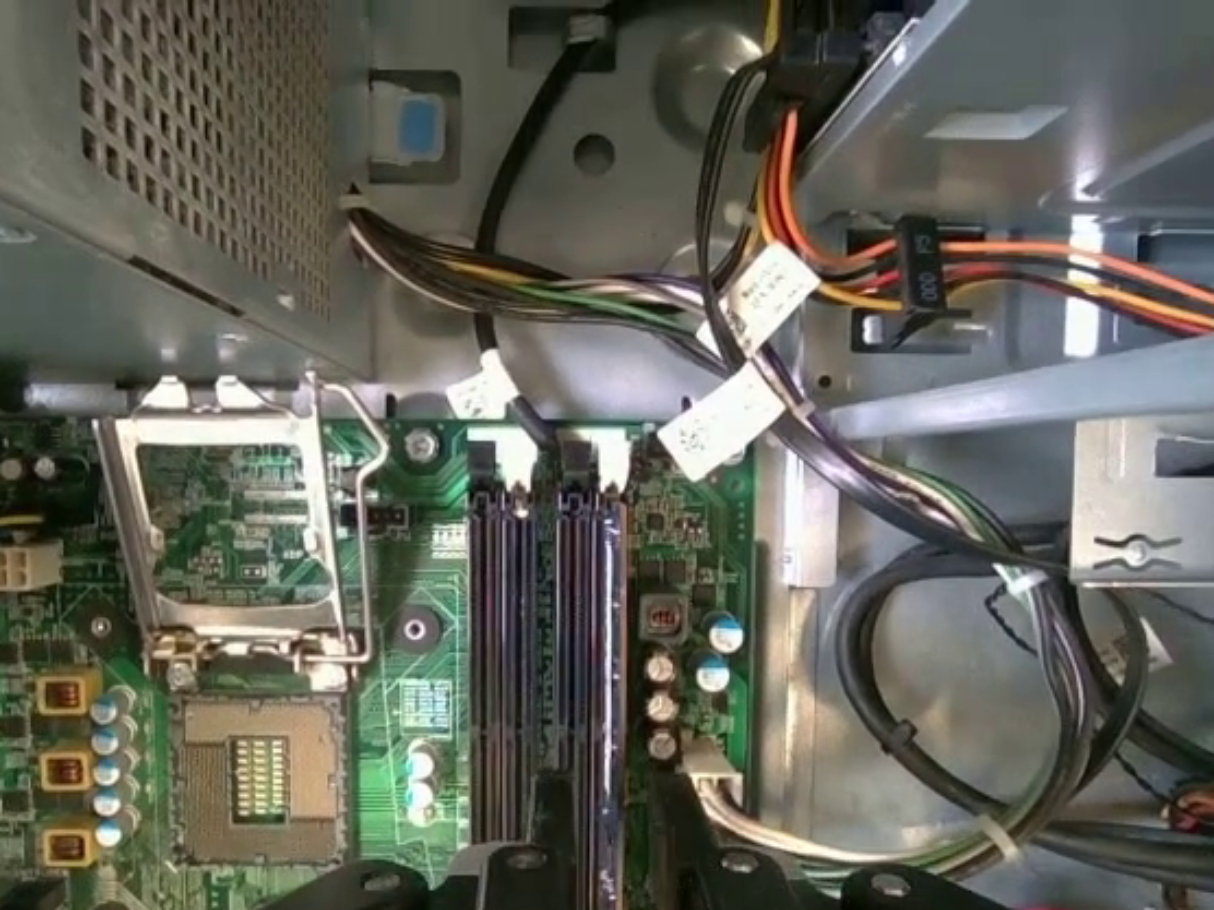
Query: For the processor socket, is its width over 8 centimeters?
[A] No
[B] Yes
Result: A
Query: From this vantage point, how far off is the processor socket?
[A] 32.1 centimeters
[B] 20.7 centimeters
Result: B
